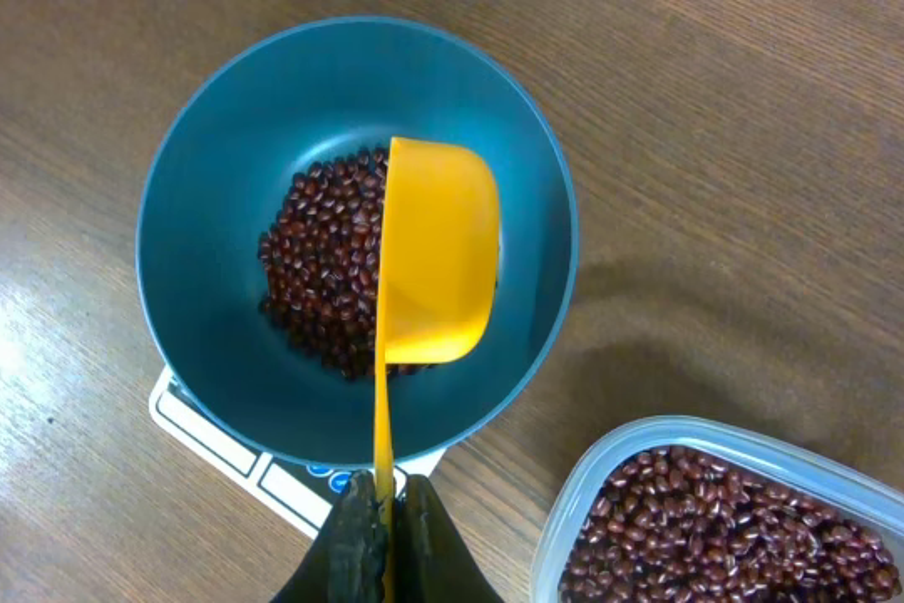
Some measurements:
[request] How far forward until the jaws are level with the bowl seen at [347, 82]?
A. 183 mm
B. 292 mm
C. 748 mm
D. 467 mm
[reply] A. 183 mm
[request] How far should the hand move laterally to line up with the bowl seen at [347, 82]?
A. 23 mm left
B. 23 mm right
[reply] A. 23 mm left
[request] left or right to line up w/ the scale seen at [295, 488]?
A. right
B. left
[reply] B. left
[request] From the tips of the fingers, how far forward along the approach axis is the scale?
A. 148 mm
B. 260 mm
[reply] A. 148 mm
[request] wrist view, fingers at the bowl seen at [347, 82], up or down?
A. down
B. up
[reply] B. up
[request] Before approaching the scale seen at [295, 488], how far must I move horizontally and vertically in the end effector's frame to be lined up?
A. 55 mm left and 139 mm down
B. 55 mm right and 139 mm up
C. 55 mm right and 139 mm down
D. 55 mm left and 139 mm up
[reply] A. 55 mm left and 139 mm down
